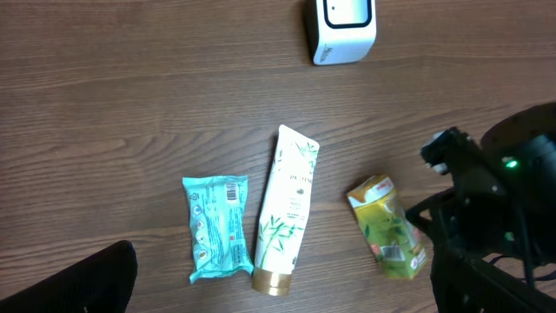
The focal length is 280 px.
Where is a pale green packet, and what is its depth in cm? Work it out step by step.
Position in the image: (217, 194)
Edge pixels: (214, 176), (221, 277)
Size in the image = sqrt((221 - 214)^2 + (277 - 176)^2) = 101 px
Real size: about 12.7 cm
Distance from the camera = focal length * real size / size in the image = 280 * 12.7 / 101 = 35.2 cm
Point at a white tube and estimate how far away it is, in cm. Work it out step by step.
Position in the image: (284, 213)
Edge pixels: (267, 293), (301, 135)
Size in the image = sqrt((301 - 267)^2 + (293 - 135)^2) = 162 px
Real size: about 20.8 cm
Distance from the camera = focal length * real size / size in the image = 280 * 20.8 / 162 = 36.0 cm
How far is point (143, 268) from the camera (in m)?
0.356
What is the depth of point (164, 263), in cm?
36.0
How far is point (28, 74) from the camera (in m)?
0.376
